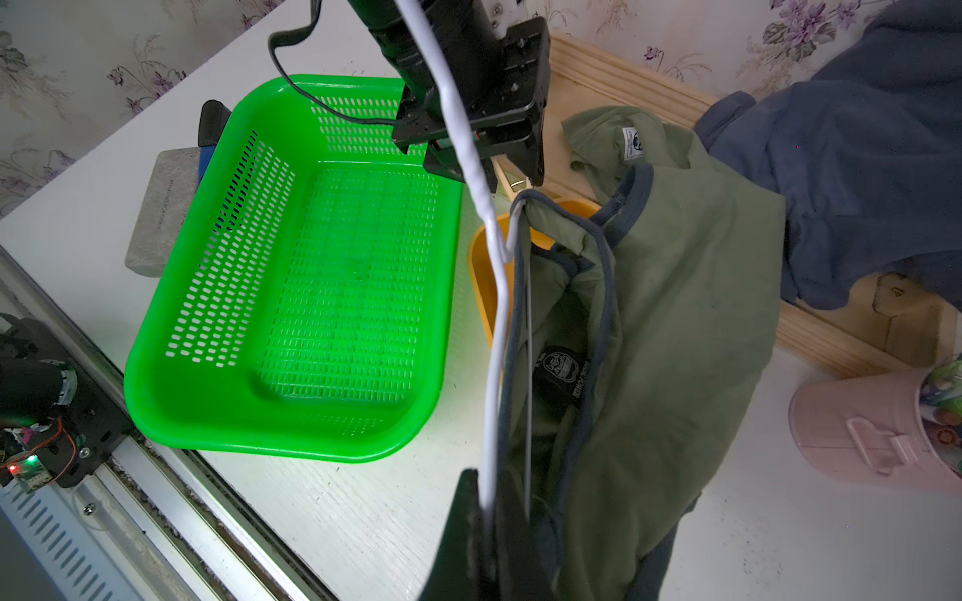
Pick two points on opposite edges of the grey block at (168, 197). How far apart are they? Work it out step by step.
Physical size ≈ 16.3 cm
Edges: (143, 276), (185, 148)
Apparent size = √((185 − 143)² + (276 − 148)²) = 135 px
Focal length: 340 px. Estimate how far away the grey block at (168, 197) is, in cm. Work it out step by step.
Depth = focal length × physical size ÷ apparent size = 340 × 16.3 ÷ 135 = 41.1 cm
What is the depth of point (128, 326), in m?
0.394
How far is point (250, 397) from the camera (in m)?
0.356
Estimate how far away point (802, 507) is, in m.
0.328
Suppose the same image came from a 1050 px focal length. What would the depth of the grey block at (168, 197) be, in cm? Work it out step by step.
Depth = focal length × physical size ÷ apparent size = 1050 × 16.3 ÷ 135 = 126.8 cm
